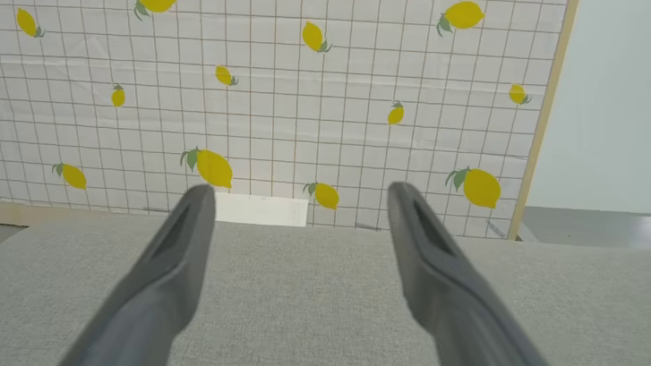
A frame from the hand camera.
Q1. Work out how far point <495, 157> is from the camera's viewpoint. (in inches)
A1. Roughly 37.8 inches.

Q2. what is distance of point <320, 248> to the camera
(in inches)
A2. Roughly 17.3 inches.

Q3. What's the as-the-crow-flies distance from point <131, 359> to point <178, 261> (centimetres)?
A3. Roughly 1.9 centimetres.

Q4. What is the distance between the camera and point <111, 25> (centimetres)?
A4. Roughly 83.8 centimetres.

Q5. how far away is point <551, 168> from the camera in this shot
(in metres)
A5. Roughly 1.168 metres.

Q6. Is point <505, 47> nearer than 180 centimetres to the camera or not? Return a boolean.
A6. True

